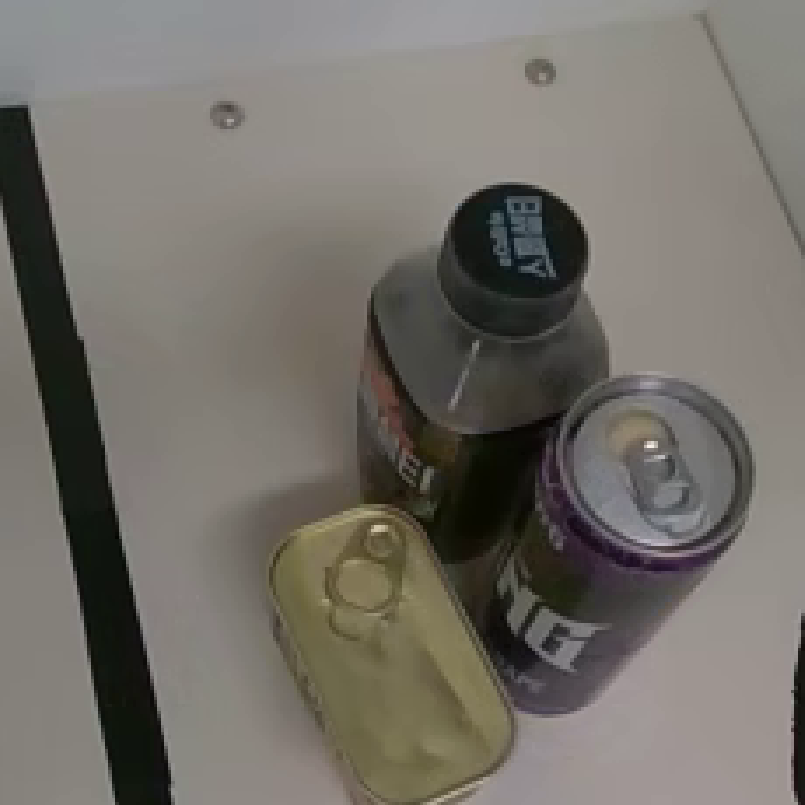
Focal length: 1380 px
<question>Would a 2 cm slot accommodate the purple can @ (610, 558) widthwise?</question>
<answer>no</answer>
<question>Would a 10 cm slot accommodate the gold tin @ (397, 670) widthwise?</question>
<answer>yes</answer>
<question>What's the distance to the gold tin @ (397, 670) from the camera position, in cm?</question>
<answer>approximately 44.7 cm</answer>
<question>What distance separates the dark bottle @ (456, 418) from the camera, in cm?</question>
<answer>approximately 40.5 cm</answer>
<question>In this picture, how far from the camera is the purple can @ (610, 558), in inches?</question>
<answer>approximately 14.4 in</answer>
